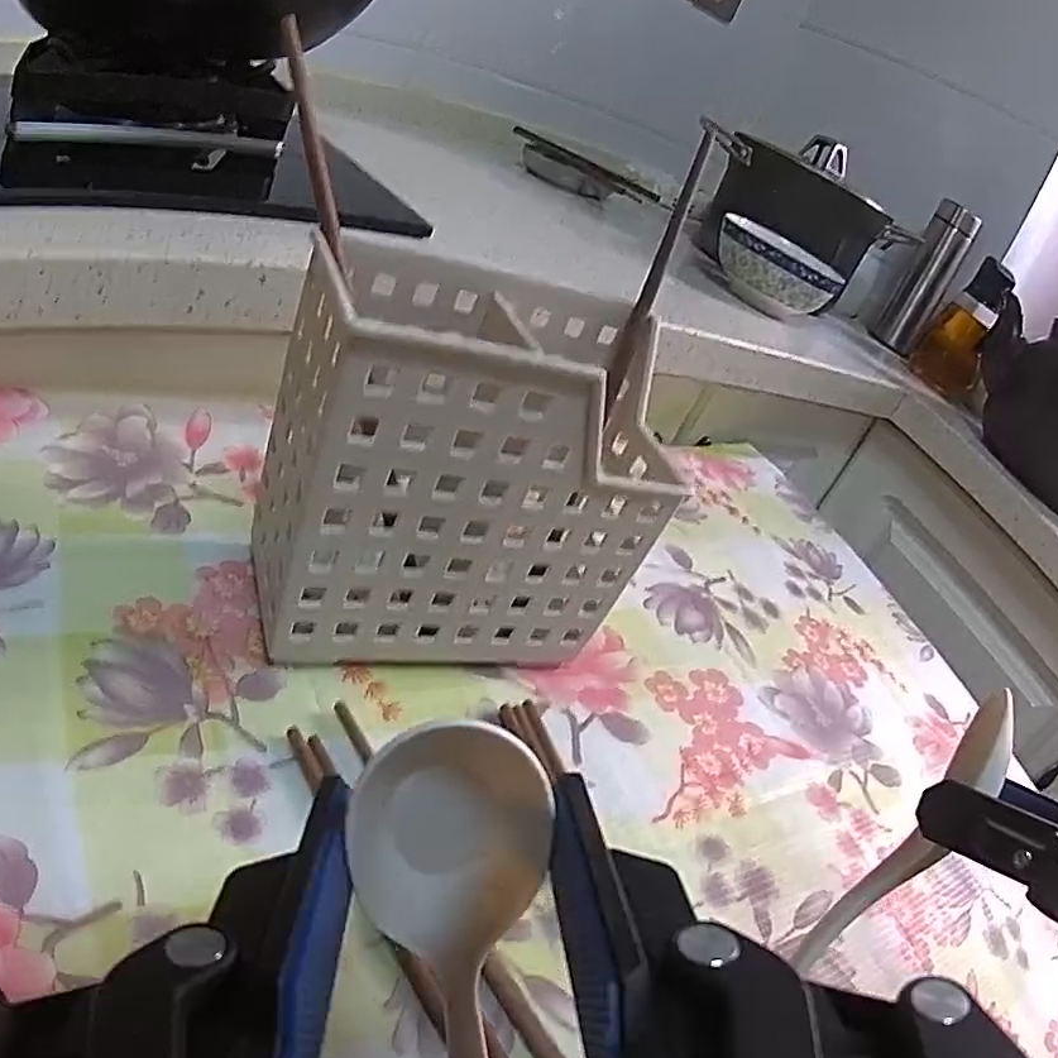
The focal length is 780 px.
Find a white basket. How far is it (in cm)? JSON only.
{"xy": [453, 504], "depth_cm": 26.1}
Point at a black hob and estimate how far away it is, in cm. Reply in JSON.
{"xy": [109, 116], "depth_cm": 42.6}
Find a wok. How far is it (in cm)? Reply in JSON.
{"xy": [178, 3], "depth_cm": 37.5}
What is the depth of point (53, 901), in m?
0.204
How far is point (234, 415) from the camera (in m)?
0.412
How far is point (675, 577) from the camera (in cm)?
44.8
